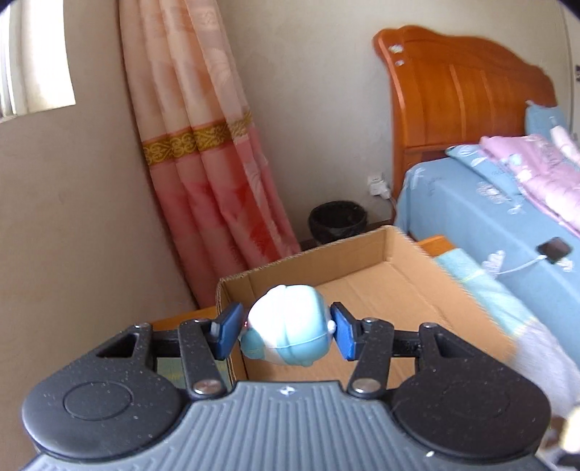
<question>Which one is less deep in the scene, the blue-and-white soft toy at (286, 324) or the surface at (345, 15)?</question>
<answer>The blue-and-white soft toy at (286, 324).</answer>
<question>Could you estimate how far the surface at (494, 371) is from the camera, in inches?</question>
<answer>2.1 inches.</answer>
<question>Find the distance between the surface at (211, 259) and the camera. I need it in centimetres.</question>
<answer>75.5 centimetres.</answer>
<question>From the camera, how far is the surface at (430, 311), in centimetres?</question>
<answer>29.7 centimetres.</answer>
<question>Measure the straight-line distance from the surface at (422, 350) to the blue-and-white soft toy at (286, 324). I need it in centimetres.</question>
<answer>6.5 centimetres.</answer>
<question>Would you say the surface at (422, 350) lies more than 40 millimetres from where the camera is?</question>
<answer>Yep.</answer>
